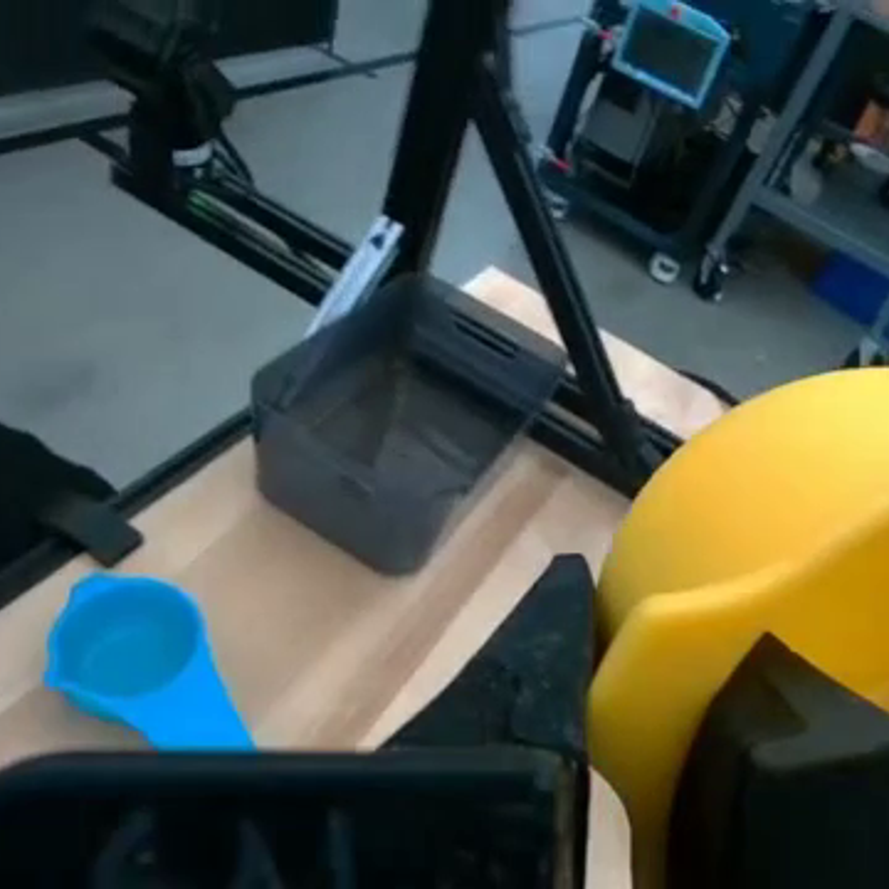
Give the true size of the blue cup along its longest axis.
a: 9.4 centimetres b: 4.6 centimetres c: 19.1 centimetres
a
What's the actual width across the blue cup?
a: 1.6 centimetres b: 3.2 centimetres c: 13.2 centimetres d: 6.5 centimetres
d
